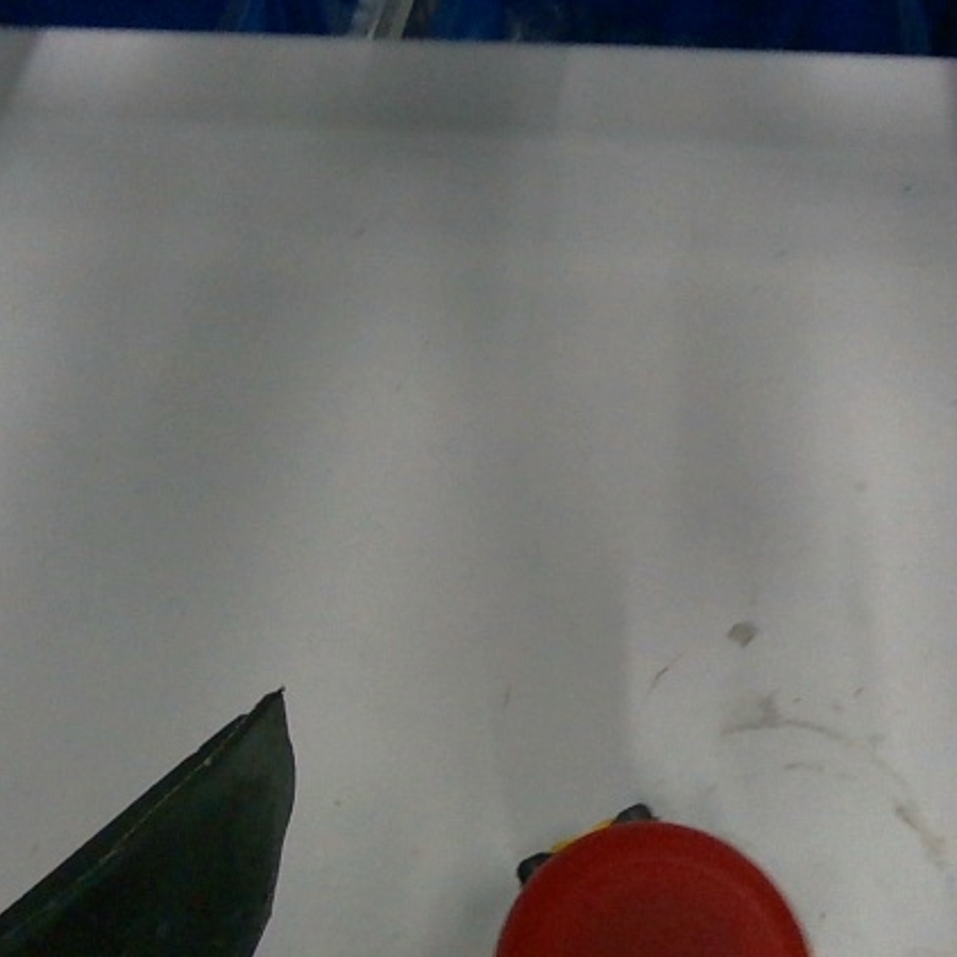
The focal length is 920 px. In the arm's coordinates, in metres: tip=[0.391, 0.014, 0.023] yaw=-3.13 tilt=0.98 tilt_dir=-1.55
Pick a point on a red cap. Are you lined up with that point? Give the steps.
Red cap: pixel (656, 949)
Where the gripper would land if lowered vertically: (644, 841)
Offset right in the image ≈ -0.001 m
Offset up in the image ≈ -0.020 m
Image right, in the arm's axes = (cos(yaw), sin(yaw)) = (cos(-3.13), sin(-3.13)) = (-1.000, -0.012)
Image up, in the arm's axes = (-sin(yaw), cos(yaw)) = (0.012, -1.000)
Move = offset right · image right + offset up · image up = -0.001 · (-1.000, -0.012) + (-0.020) · (0.012, -1.000) = (0.001, 0.020) m
Target = tip + move = (0.391, 0.014) + (0.001, 0.020) = (0.392, 0.034) m
Length of the move = √(0.001² + 0.020²) = 0.02002 m
Lined up (within 0.02 m)? 0.02002 ≥ 0.02, so no
